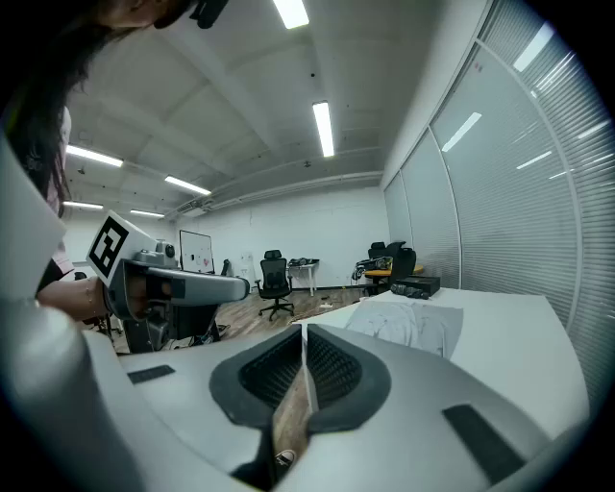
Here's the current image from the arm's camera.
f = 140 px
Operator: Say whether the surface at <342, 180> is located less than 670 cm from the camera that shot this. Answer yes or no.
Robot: Yes.
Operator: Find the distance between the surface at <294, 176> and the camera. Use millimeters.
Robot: 3608 mm.
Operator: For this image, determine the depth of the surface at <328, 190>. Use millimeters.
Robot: 3585 mm.
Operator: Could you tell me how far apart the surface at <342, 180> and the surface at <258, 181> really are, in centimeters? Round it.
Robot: 237 cm.
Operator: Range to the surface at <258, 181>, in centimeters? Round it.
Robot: 384 cm.
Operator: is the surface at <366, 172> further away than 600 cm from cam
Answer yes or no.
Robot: No.
